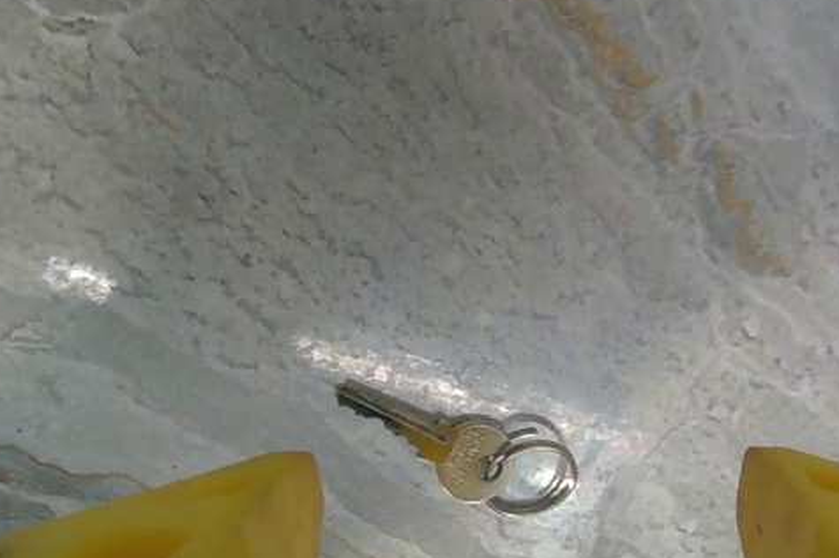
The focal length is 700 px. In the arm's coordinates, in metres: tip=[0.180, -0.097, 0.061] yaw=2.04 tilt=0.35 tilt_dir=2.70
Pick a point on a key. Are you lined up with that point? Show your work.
Key: at (447, 440)
Spot straight below the gripper: (459, 350)
Gap right in the picture ≈ -0.003 m
Gap up in the picture ≈ -0.020 m
Picture right, in the arm's axes = (cos(yaw), sin(yaw)) = (cos(2.04), sin(2.04)) = (-0.452, 0.892)
Picture up, in the arm's axes = (-sin(yaw), cos(yaw)) = (-0.892, -0.452)
Move = gap right · picture right + gap up · picture up = -0.003 · (-0.452, 0.892) + (-0.020) · (-0.892, -0.452) = (0.019, 0.006) m
Goal = tip + move = (0.180, -0.097) + (0.019, 0.006) = (0.199, -0.091) m
Distance to move = √(0.019² + 0.006²) = 0.01992 m
Lined up (within 0.02 m)? 0.01992 < 0.02, so yes
